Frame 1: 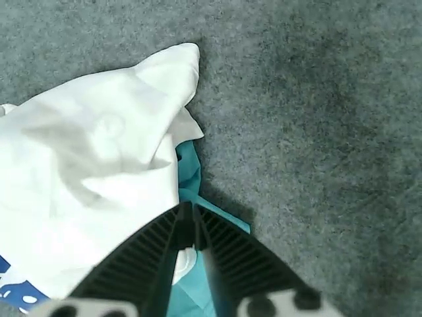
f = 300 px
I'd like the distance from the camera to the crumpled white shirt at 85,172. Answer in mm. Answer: 224
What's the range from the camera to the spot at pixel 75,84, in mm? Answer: 260
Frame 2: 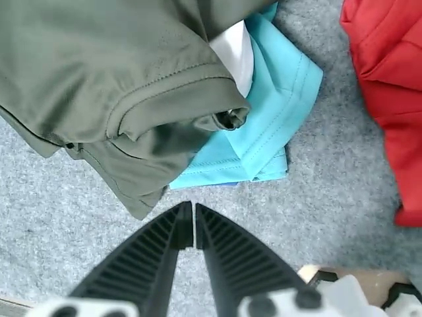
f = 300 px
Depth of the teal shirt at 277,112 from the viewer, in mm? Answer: 193
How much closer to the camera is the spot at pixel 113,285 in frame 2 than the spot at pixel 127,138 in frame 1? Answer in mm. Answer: 153
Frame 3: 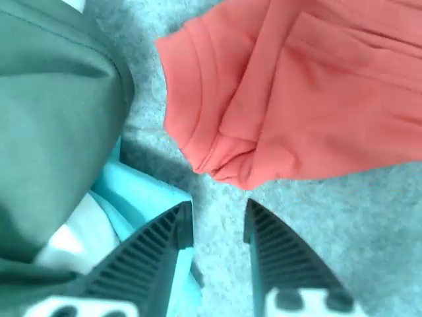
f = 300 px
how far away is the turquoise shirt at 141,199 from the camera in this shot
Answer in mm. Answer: 174
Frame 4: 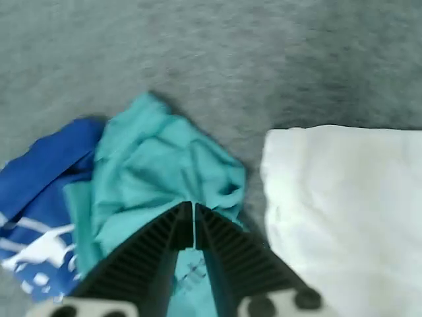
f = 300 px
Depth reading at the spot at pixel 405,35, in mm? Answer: 267
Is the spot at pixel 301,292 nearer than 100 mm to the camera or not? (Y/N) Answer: Y
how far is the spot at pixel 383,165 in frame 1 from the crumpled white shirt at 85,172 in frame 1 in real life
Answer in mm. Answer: 241
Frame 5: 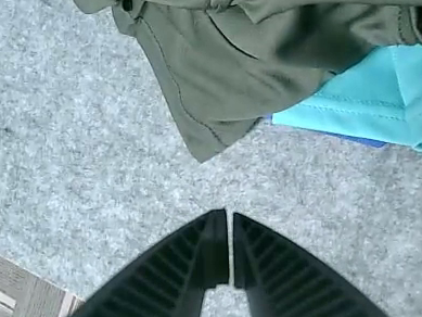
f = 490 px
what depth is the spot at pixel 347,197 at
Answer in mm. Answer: 241
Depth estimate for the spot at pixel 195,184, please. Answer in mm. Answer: 271
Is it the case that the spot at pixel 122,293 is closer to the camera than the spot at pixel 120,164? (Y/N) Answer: Y
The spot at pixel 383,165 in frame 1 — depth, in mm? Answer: 252
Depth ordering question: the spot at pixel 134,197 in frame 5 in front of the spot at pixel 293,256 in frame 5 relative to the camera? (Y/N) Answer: N
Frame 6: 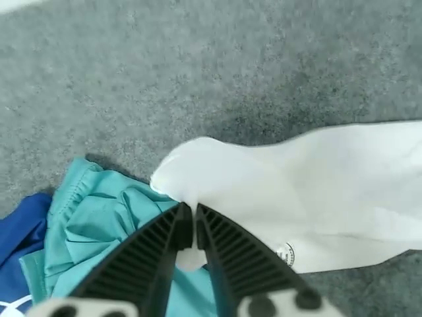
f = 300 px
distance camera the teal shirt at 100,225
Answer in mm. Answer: 286
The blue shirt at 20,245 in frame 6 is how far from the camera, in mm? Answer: 286
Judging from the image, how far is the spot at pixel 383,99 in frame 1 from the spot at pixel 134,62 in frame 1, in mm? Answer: 224
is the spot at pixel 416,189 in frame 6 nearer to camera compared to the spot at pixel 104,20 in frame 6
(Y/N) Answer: Y
